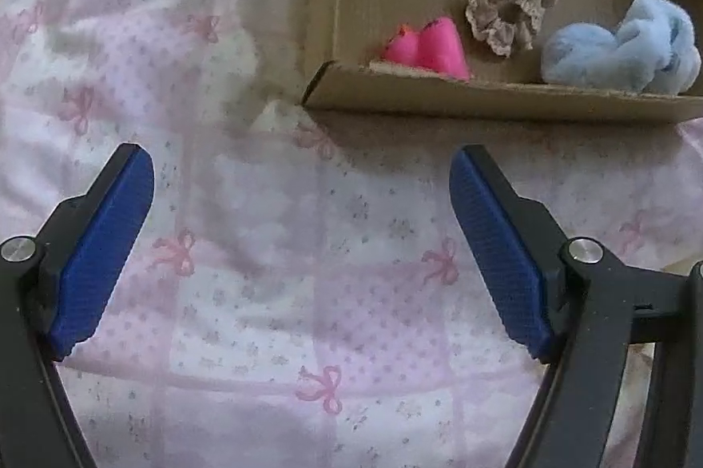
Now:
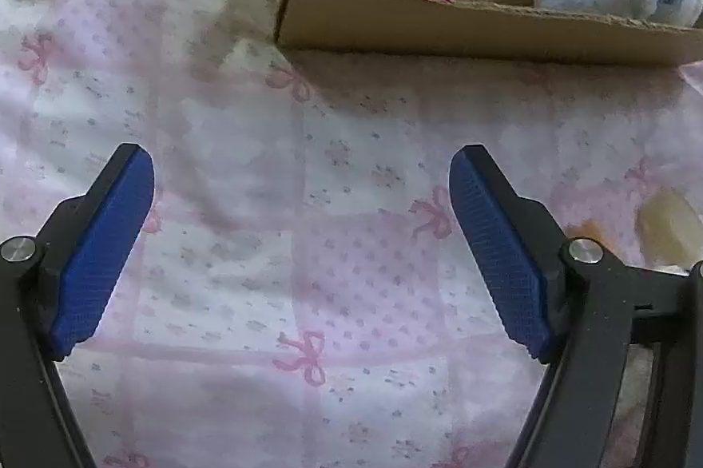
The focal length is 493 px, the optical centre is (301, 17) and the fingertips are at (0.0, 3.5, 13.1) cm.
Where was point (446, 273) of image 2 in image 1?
[452, 315]
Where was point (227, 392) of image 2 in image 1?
[251, 420]
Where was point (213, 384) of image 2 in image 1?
[239, 412]
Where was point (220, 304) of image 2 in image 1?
[248, 341]
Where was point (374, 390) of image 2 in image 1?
[385, 420]
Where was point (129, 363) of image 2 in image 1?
[163, 392]
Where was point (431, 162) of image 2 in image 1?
[442, 217]
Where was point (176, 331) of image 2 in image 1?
[207, 364]
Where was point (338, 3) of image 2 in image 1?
[365, 79]
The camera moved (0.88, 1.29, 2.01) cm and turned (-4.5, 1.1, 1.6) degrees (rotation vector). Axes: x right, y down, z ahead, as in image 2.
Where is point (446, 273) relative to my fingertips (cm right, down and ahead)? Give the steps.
In image 1: (452, 315)
Lens distortion: too large to triangulate
Depth by eye ~ 19.0 cm
Right of the camera ~ 6.4 cm
Down from the camera ~ 11.3 cm
From the fingertips = (right, down, depth) - fingertips = (6.4, 11.3, 19.0) - (0.0, 3.5, 13.1) = (6.4, 7.8, 5.9) cm
Would closing now pinch that exact spot? no
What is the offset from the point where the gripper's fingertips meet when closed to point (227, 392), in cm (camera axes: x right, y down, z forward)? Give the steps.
In image 1: (251, 420)
Lens distortion: too large to triangulate
Depth by eye ~ 14.1 cm
Right of the camera ~ -2.7 cm
Down from the camera ~ 13.8 cm
From the fingertips = (right, down, depth) - fingertips = (-2.7, 13.8, 14.1) - (0.0, 3.5, 13.1) = (-2.7, 10.3, 1.0) cm
Would closing now pinch that exact spot? no
